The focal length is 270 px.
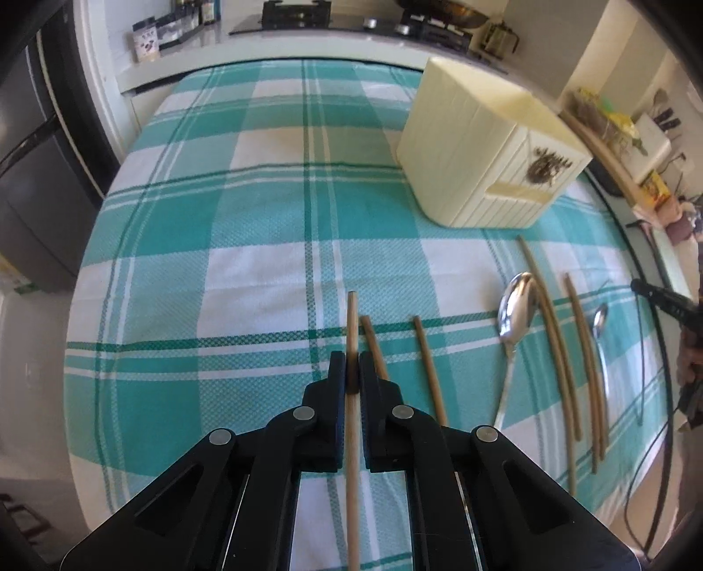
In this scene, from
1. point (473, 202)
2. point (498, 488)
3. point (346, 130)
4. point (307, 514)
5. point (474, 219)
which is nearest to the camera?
point (498, 488)

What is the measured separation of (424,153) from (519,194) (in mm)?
97

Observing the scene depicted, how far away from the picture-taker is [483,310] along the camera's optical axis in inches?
8.27

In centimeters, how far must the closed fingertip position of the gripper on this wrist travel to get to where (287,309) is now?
7.2

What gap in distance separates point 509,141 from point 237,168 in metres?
0.243

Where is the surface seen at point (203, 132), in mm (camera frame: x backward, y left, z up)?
(-259, 181, 196)

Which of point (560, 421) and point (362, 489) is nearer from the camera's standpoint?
point (362, 489)

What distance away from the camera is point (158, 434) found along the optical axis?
0.131 m

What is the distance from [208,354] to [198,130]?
11.17 inches

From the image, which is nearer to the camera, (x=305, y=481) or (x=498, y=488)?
(x=498, y=488)

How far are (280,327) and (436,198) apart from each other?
16.9 centimetres

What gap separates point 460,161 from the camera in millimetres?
180

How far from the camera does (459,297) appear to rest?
0.693 ft

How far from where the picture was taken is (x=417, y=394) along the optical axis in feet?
0.569

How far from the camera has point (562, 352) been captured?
0.203m

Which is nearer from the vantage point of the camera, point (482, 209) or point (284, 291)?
point (284, 291)

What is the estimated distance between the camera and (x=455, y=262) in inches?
8.91

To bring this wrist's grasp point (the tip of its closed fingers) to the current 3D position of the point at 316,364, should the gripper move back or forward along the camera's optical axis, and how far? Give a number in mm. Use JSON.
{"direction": "forward", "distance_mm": 42}

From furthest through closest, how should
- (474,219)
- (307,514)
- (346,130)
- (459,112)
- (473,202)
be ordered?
(346,130), (474,219), (473,202), (459,112), (307,514)

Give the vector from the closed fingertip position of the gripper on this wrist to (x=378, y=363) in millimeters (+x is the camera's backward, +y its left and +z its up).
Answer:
(-47, -20, -14)

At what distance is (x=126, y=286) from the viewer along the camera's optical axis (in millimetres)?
168

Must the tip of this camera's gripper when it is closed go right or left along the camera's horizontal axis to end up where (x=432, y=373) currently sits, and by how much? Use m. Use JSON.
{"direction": "right", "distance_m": 0.059}

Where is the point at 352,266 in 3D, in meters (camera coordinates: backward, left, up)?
(-0.208, -0.003, 0.019)

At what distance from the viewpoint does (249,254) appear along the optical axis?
199 millimetres

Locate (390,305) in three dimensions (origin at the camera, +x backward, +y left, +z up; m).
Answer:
(-0.199, -0.031, -0.011)

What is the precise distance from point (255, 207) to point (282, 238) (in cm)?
4.2

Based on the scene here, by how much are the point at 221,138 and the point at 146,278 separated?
7.39 inches
